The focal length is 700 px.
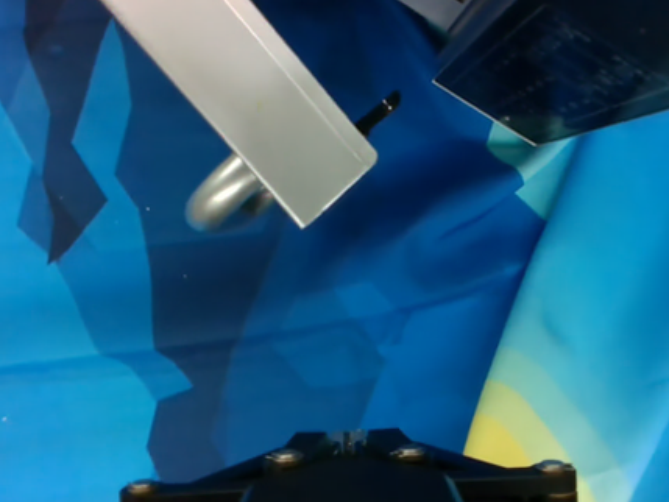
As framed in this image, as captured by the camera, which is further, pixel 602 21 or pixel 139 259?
pixel 139 259

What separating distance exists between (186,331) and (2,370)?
4.50 inches

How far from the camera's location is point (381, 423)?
1.493ft

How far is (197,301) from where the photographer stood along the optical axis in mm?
443

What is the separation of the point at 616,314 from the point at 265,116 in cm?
32.9

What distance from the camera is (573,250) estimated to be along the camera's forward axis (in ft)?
1.441

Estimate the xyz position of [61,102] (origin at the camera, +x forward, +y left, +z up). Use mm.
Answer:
(437, 166, 91)

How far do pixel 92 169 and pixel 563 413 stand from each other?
32.8 centimetres

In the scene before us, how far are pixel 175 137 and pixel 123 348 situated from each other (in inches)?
5.32

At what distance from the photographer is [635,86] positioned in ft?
0.884

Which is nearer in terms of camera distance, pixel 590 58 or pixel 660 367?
pixel 590 58

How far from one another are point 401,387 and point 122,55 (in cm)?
27.0

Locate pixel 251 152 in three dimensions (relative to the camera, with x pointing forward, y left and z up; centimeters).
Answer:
(18.3, 2.1, 2.6)

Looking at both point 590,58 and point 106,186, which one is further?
point 106,186

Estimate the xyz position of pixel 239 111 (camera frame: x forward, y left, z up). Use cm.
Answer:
(18.2, 2.4, 3.6)

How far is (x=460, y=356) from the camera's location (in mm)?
452

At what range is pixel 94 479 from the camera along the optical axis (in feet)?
1.473

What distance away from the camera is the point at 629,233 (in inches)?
17.25

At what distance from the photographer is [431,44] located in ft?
1.442

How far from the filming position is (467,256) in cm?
44.5

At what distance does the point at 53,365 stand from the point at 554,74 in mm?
337
